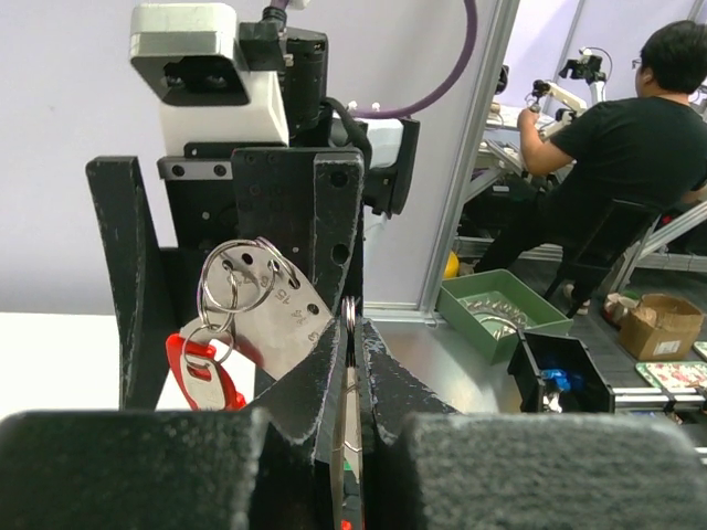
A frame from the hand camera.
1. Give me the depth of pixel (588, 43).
116.2 in.
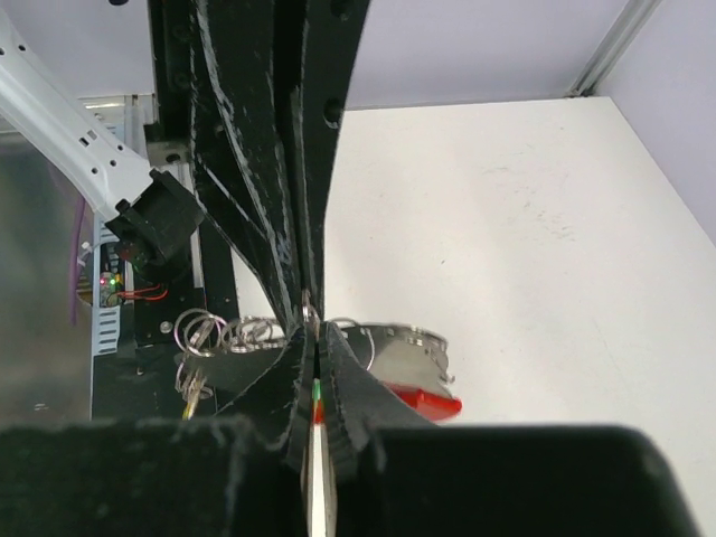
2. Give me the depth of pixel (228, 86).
5.7 in.
